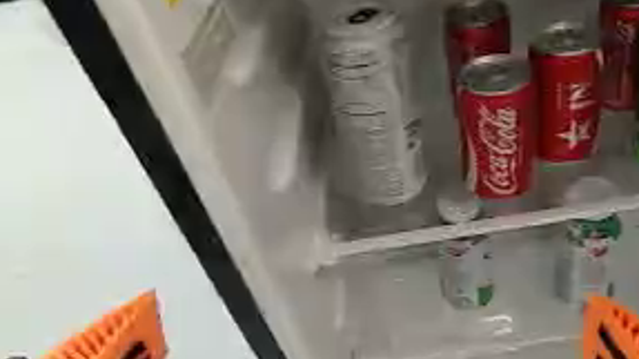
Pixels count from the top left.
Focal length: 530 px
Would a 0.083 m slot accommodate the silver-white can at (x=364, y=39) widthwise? Yes
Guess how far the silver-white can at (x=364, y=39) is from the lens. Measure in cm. About 35.5 cm.
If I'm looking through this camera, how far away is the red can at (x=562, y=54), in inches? It's roughly 15.4 in from the lens.
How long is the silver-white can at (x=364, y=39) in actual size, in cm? Best guess, 15.6 cm.
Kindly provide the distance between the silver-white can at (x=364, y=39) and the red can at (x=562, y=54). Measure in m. Roughly 0.149 m in a straight line.
